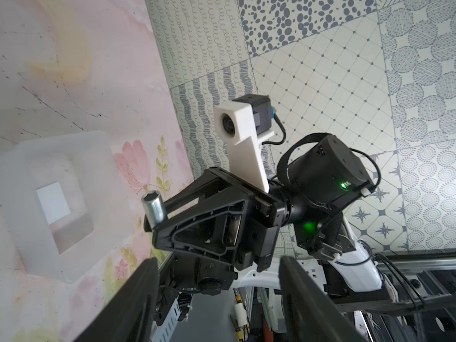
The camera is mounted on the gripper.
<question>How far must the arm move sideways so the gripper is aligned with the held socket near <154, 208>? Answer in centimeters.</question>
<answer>4.7 cm left.</answer>
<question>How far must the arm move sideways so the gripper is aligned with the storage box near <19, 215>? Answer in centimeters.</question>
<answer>21.0 cm left.</answer>
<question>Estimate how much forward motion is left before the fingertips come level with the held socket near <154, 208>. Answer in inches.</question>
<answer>The held socket near <154, 208>: 2.3 in.</answer>
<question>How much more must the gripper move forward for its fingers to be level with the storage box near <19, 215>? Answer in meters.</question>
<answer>0.105 m forward.</answer>
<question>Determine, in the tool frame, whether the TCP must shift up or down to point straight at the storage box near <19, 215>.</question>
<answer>Move down.</answer>
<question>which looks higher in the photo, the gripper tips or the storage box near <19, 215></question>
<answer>In the photo, the storage box near <19, 215> appears higher than the gripper tips.</answer>
